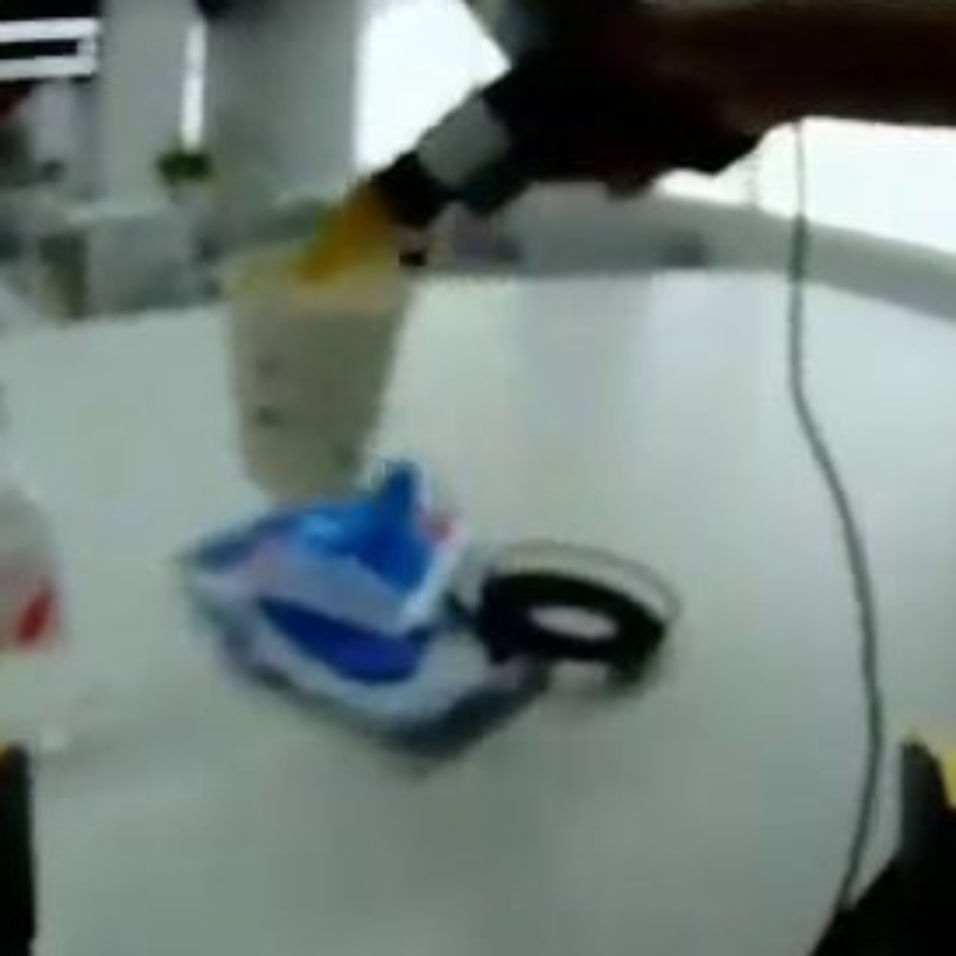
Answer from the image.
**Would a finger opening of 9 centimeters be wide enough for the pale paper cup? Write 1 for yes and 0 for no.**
1

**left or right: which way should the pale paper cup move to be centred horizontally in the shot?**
right

